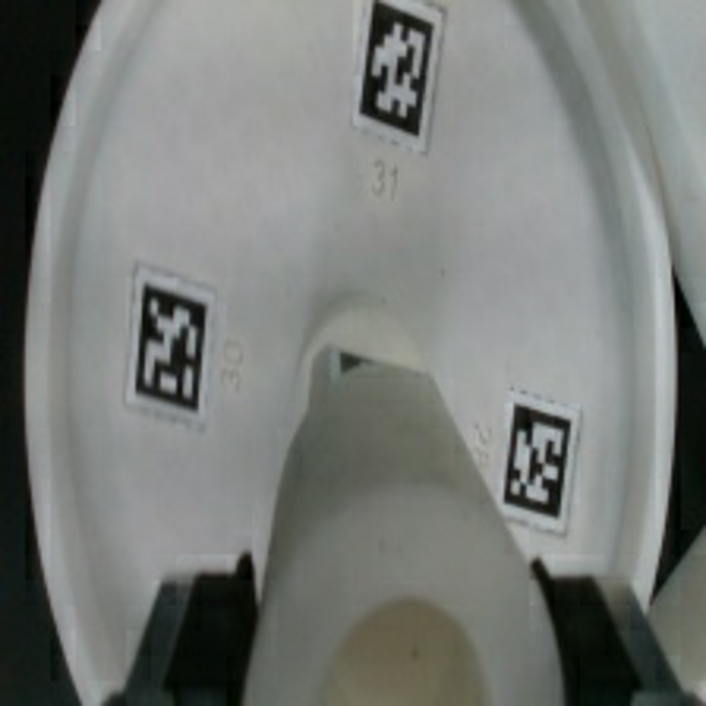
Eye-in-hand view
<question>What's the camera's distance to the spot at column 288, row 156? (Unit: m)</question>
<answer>0.154 metres</answer>
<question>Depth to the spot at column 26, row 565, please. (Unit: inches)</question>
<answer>6.5 inches</answer>
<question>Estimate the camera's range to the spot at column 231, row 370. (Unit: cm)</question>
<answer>15.9 centimetres</answer>
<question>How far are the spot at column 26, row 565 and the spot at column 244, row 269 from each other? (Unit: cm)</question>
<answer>9.2 centimetres</answer>
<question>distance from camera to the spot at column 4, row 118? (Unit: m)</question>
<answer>0.153 metres</answer>
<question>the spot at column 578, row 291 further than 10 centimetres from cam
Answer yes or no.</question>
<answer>Yes</answer>
